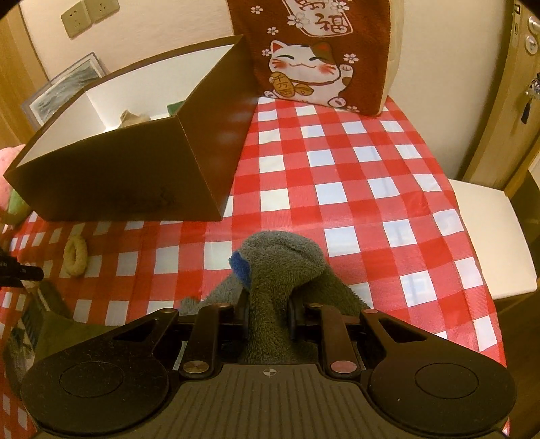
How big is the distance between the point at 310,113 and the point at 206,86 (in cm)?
18.8

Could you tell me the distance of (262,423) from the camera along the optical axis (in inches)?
1.54

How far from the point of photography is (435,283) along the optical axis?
17.1 cm

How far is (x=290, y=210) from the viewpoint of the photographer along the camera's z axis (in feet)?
0.775

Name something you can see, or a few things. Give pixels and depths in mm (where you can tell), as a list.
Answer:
- cat-print cushion [314, 51]: 264 mm
- brown box [128, 169]: 186 mm
- white stool [489, 230]
- red checked tablecloth [354, 189]: 239 mm
- grey-green fuzzy sock [280, 260]: 129 mm

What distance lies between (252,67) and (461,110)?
0.649 meters

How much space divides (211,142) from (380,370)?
0.671 ft

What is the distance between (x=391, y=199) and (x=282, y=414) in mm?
228

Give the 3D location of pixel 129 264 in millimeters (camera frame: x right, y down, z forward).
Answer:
(-144, 32, 230)

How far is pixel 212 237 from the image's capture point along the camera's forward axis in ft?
0.761

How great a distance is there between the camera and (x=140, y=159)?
176 millimetres

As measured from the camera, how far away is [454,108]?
0.527m

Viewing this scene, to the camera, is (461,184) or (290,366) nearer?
(290,366)

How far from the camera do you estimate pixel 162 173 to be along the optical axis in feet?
0.618

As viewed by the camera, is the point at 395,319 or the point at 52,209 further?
the point at 52,209

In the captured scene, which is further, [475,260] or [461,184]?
[461,184]

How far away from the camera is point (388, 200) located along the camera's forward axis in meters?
0.225

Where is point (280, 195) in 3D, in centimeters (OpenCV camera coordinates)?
(1.1, -3.8, 24.9)
